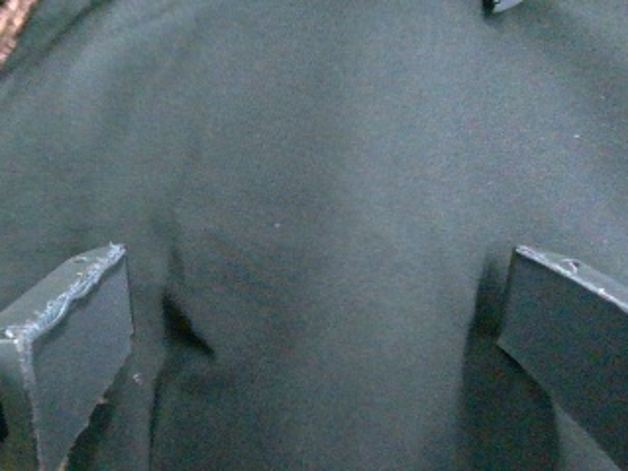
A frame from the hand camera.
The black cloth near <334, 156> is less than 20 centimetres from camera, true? yes
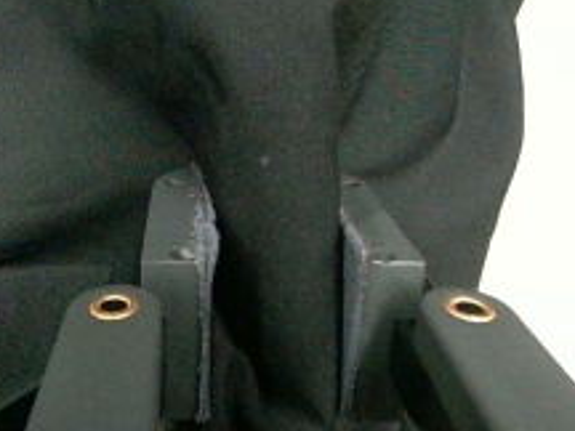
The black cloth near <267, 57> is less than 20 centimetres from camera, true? yes
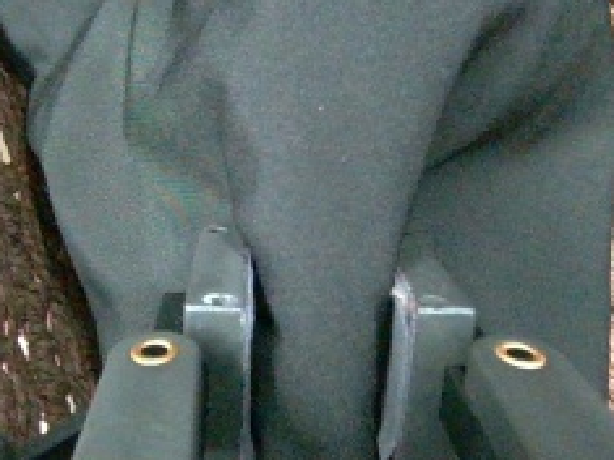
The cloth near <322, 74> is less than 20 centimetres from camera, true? yes
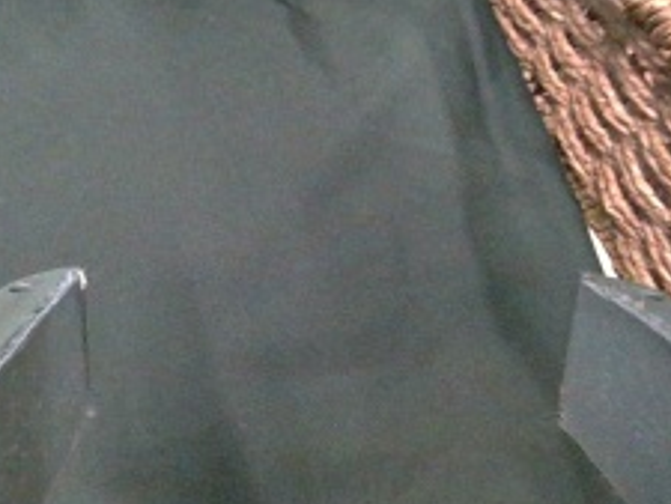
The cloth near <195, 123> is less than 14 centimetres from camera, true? no
